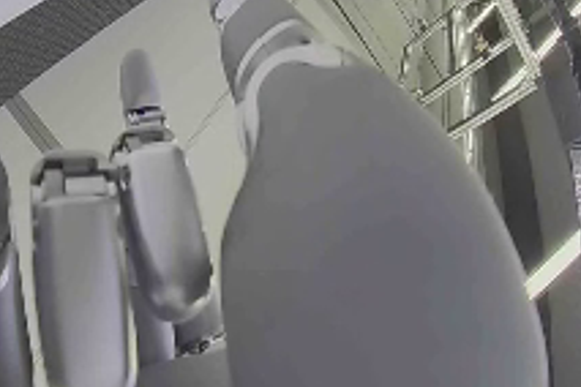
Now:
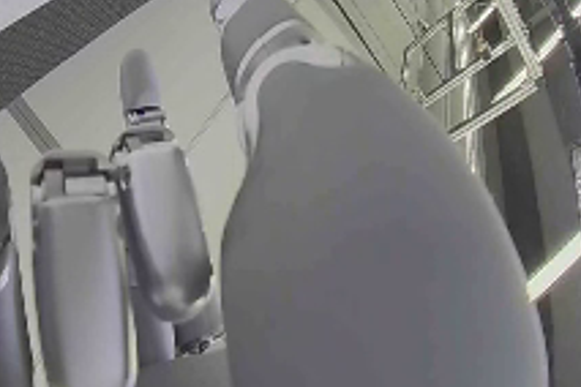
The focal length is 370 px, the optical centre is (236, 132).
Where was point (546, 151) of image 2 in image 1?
[545, 149]
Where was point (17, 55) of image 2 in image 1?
[16, 53]
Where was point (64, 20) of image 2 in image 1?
[62, 18]
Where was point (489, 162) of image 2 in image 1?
[488, 160]
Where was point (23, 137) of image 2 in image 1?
[22, 135]
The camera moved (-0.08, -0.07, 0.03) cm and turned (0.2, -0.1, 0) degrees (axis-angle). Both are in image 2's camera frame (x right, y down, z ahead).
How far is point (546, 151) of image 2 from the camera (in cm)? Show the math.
In image 1: (545, 149)
Lens distortion: too large to triangulate
Estimated depth: about 218.8 cm
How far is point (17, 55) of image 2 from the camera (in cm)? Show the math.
In image 1: (16, 53)
Lens distortion: too large to triangulate
Estimated depth: about 29.3 cm
